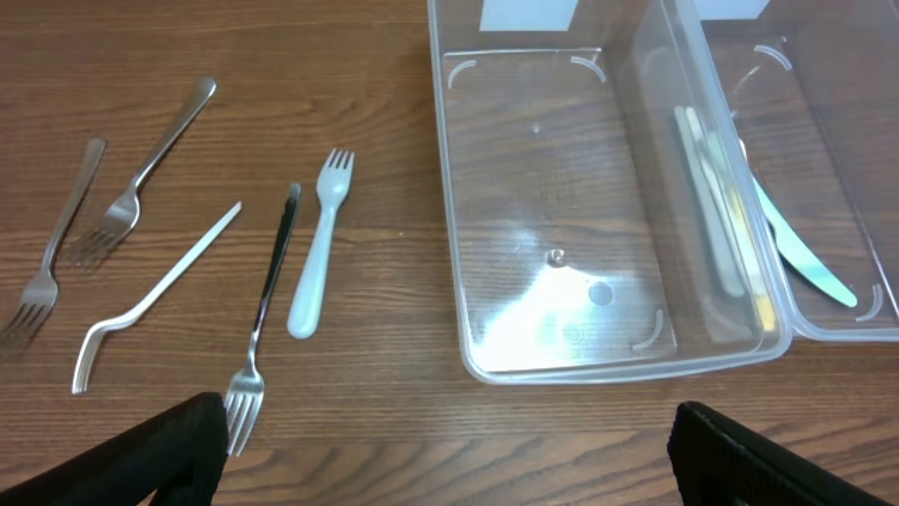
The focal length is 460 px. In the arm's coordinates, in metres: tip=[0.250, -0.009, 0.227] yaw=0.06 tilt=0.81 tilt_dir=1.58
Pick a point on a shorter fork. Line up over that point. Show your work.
Shorter fork: pixel (42, 290)
Spot straight below the gripper: (429, 419)
Offset right in the picture ≈ -0.285 m
Offset up in the picture ≈ 0.084 m
Picture right, in the arm's axes = (cos(yaw), sin(yaw)) = (cos(0.06), sin(0.06)) = (0.998, 0.060)
Picture up, in the arm's axes = (-sin(yaw), cos(yaw)) = (-0.060, 0.998)
Move = offset right × picture right + offset up × picture up = -0.285 × (0.998, 0.060) + 0.084 × (-0.060, 0.998) = (-0.289, 0.067) m
Goal = tip + move = (0.250, -0.009) + (-0.289, 0.067) = (-0.039, 0.058) m
Distance to move = √((-0.289)² + 0.067²) = 0.297 m
Lined up before the move (within 0.02 m)? 0.297 ≥ 0.02, so no
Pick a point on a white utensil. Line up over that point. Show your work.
White utensil: pixel (120, 322)
Spot straight below the gripper: (429, 419)
Offset right in the picture ≈ -0.223 m
Offset up in the picture ≈ 0.061 m
Picture right, in the arm's axes = (cos(yaw), sin(yaw)) = (cos(0.06), sin(0.06)) = (0.998, 0.060)
Picture up, in the arm's axes = (-sin(yaw), cos(yaw)) = (-0.060, 0.998)
Move = offset right × picture right + offset up × picture up = -0.223 × (0.998, 0.060) + 0.061 × (-0.060, 0.998) = (-0.226, 0.047) m
Goal = tip + move = (0.250, -0.009) + (-0.226, 0.047) = (0.024, 0.038) m
Distance to move = √((-0.226)² + 0.047²) = 0.231 m
Lined up before the move (within 0.02 m)? 0.231 ≥ 0.02, so no
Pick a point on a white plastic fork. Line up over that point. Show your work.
White plastic fork: pixel (335, 176)
Spot straight below the gripper: (429, 419)
Offset right in the picture ≈ -0.081 m
Offset up in the picture ≈ 0.182 m
Picture right, in the arm's axes = (cos(yaw), sin(yaw)) = (cos(0.06), sin(0.06)) = (0.998, 0.060)
Picture up, in the arm's axes = (-sin(yaw), cos(yaw)) = (-0.060, 0.998)
Move = offset right × picture right + offset up × picture up = -0.081 × (0.998, 0.060) + 0.182 × (-0.060, 0.998) = (-0.092, 0.177) m
Goal = tip + move = (0.250, -0.009) + (-0.092, 0.177) = (0.158, 0.168) m
Distance to move = √((-0.092)² + 0.177²) = 0.199 m
Lined up before the move (within 0.02 m)? 0.199 ≥ 0.02, so no
